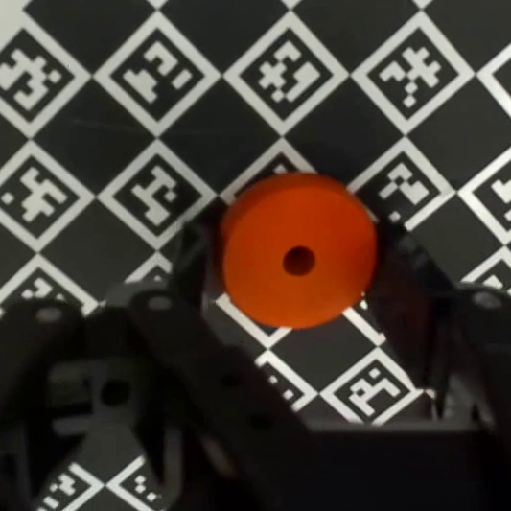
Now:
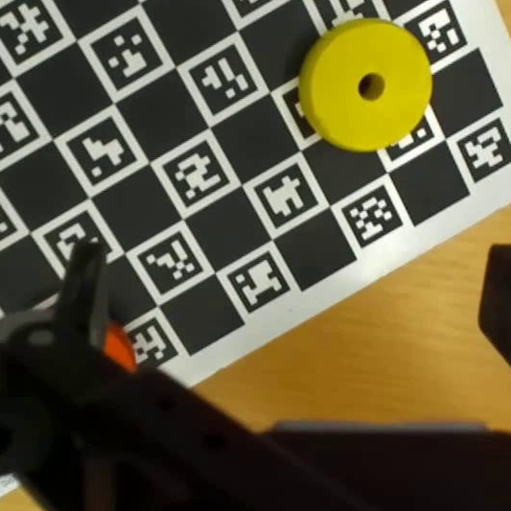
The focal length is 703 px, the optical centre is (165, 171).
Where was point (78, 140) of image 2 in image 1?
[486, 186]
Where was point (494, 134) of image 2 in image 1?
out of view
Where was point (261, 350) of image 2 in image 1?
out of view
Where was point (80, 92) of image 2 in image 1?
[483, 131]
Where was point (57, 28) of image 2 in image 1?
[450, 65]
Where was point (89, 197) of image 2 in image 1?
[504, 245]
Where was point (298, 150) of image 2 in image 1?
out of view
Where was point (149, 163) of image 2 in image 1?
out of view
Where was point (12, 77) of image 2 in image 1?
[404, 134]
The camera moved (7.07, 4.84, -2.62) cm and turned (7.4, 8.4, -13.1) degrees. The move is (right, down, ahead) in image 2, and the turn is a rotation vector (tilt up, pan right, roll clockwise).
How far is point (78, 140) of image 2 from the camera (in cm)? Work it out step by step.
Same point in image 1: (486, 186)
Lens distortion: small
With the camera's turn undone = (486, 186) rotated by (-7.4, -8.4, 13.1) degrees = (352, 333)
Shift in x = 352 - 78 = 274 px
Pixels from centre = 352 - 165 = 187 px
Depth = (focal length * move right - pixels from centre * move ahead) / shift = (703 * 7.07 - 187 * (-2.62)) / 274 = (4970.21 - (-489.94)) / 274 = 5460.15 / 274 = 19.9 cm
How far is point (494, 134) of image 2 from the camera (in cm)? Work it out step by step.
Same point in image 1: out of view, so can't triangulate
Estimated depth ~ 21.4 cm
